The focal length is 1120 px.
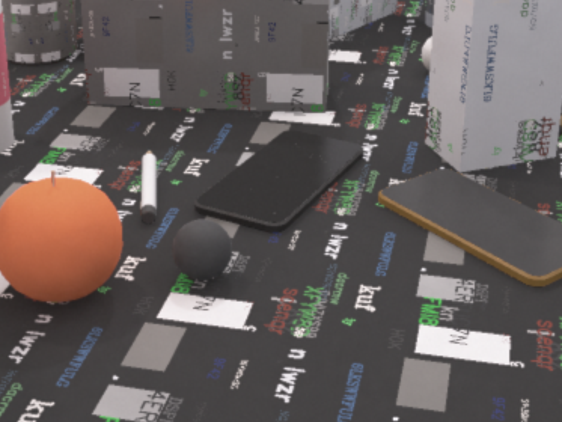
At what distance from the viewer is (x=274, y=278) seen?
0.748 meters

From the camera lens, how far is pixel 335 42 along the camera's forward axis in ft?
3.820

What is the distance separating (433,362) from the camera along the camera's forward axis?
0.667m

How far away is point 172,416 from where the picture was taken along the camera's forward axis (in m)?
0.620

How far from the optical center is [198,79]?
989 millimetres

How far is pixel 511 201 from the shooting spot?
2.730ft

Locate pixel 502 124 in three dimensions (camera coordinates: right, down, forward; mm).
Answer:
(175, -69, 885)

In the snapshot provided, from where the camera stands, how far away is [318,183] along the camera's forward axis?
855mm

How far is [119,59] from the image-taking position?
38.78 inches
